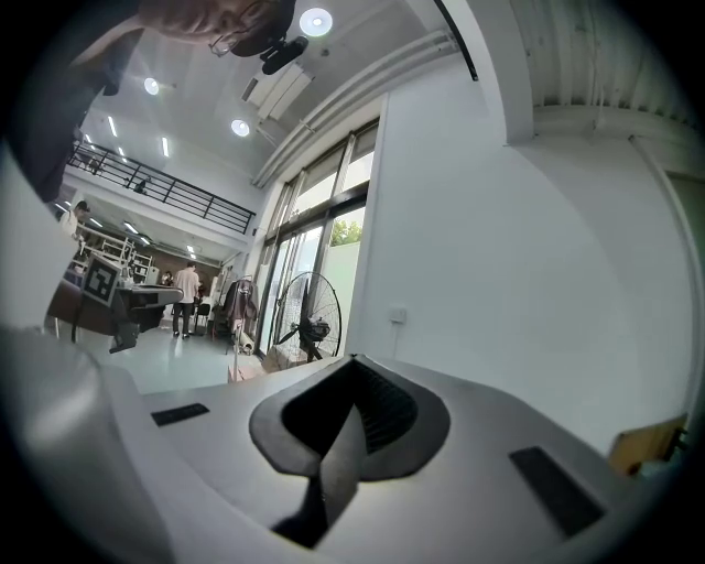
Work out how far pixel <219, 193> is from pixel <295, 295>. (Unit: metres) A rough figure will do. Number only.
4.3
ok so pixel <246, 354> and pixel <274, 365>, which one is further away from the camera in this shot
pixel <246, 354>
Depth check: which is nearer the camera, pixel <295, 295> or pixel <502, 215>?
pixel <502, 215>
